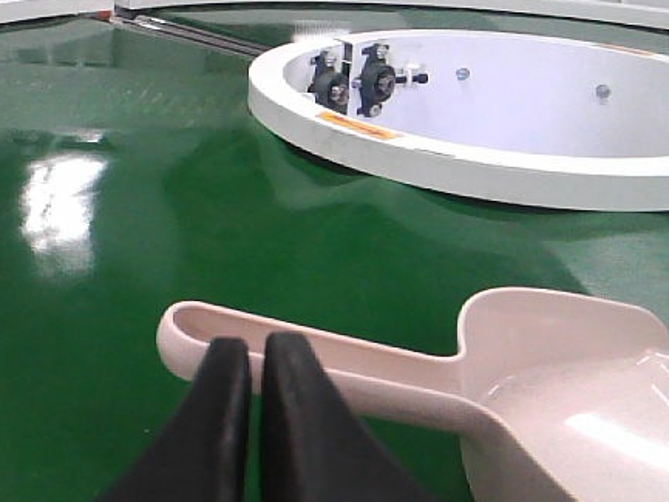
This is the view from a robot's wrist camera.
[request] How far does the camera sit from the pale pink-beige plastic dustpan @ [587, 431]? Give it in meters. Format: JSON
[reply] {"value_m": 0.388}
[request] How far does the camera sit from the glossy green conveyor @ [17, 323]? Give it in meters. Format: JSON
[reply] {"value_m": 0.422}
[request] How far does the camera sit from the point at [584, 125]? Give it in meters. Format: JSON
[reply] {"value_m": 1.141}
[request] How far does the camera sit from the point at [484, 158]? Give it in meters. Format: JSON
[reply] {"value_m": 0.635}
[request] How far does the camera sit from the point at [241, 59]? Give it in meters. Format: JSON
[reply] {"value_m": 1.060}
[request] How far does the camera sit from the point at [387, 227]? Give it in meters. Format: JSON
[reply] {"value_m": 0.588}
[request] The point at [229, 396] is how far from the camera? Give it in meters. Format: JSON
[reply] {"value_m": 0.102}
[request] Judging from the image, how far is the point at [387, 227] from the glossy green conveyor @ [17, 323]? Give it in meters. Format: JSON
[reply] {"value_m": 0.280}
